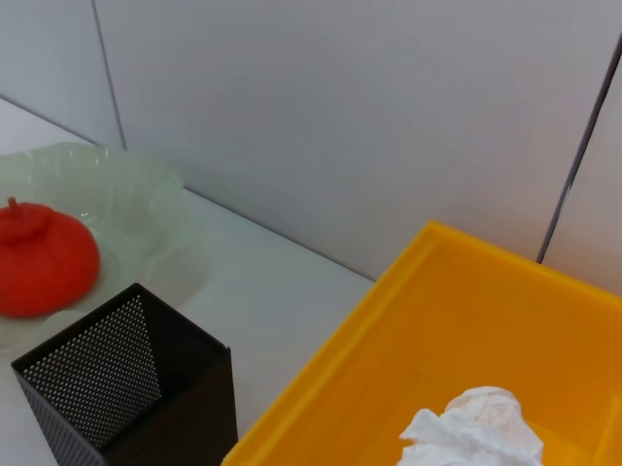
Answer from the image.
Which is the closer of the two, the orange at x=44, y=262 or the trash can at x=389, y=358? trash can
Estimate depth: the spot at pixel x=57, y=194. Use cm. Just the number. 50.5
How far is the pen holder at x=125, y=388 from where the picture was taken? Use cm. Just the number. 33.9
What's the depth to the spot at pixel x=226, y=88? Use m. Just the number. 0.454
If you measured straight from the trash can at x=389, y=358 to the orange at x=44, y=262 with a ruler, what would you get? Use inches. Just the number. 9.8
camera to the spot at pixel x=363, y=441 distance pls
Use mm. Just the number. 353
